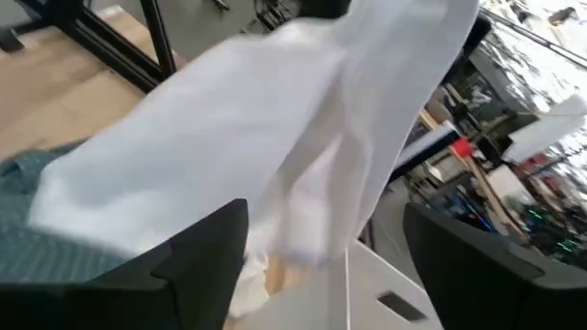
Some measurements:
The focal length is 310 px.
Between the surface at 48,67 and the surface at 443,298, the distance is 57.7 cm.
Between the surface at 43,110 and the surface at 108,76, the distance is 13.8 cm.
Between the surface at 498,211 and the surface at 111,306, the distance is 324.4 cm.
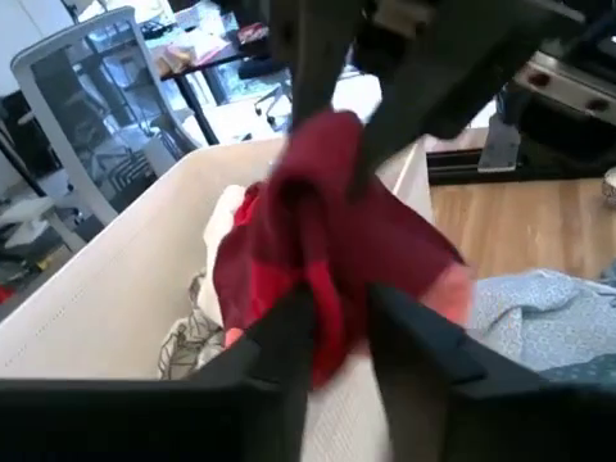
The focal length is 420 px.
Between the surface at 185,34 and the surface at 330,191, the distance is 279.9 cm.
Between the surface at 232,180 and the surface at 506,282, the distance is 33.5 cm.
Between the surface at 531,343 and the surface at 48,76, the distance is 131.6 cm.
